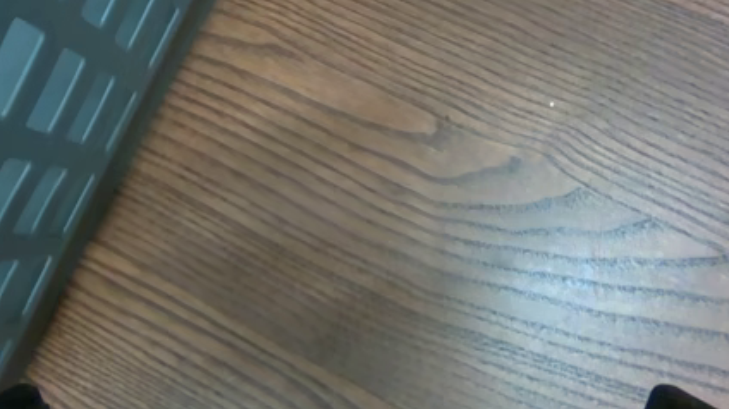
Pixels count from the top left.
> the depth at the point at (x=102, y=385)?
About 25.2 cm.
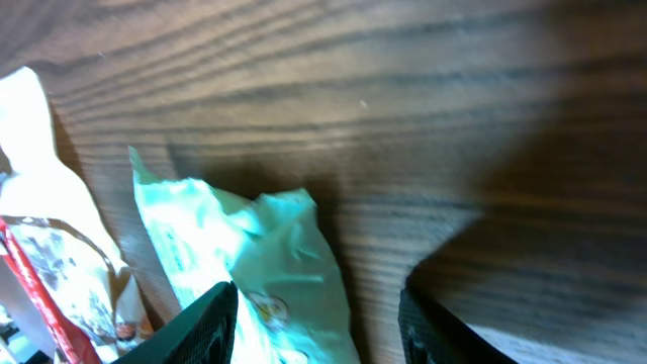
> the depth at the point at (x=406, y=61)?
About 6.9 cm.
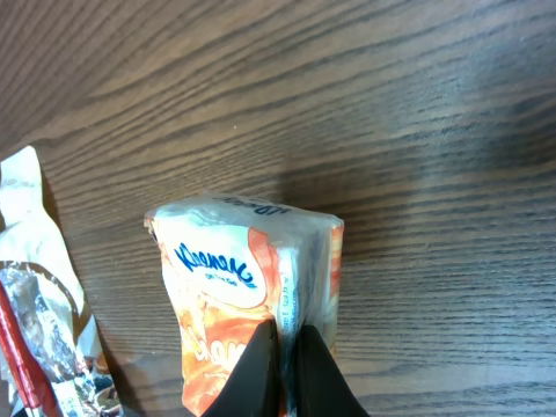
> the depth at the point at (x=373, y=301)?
About 15.4 cm.
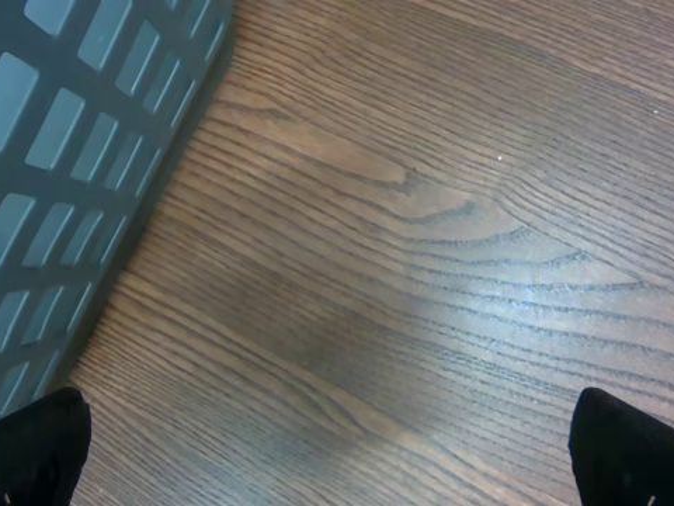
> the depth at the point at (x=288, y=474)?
About 24.6 cm.
